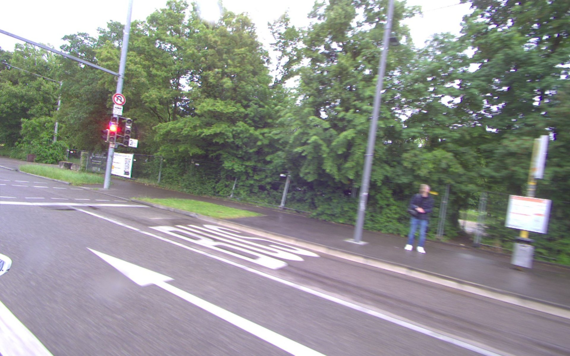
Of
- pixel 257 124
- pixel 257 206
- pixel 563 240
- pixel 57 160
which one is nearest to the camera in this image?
pixel 563 240

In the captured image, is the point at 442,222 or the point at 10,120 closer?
the point at 442,222

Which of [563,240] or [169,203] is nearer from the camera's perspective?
[563,240]

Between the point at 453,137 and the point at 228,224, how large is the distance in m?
8.72

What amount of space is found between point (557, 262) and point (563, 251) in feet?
1.23

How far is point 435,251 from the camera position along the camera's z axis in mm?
8977

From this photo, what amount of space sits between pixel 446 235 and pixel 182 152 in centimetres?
1316

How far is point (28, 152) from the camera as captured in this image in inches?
1314

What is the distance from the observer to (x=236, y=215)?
10.9 meters

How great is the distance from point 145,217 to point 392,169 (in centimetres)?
893

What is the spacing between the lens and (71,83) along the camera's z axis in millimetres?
21368

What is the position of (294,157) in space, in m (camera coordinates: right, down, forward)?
(0.48, -1.52, 16.44)

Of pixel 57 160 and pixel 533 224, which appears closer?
pixel 533 224

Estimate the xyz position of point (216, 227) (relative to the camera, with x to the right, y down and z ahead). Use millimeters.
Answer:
(-2152, 1249, 9054)

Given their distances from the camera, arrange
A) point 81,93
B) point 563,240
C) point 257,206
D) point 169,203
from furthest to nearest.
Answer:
point 81,93, point 257,206, point 169,203, point 563,240

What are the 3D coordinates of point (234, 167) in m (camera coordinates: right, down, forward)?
(-2.71, -0.95, 15.45)

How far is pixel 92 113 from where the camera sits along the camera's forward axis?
25.3 metres

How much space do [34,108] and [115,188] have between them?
29311mm

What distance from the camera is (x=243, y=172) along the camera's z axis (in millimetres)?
16454

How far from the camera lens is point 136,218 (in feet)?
28.1

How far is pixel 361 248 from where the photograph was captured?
7937 millimetres

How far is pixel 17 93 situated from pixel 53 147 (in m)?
6.95

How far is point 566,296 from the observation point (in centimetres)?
579
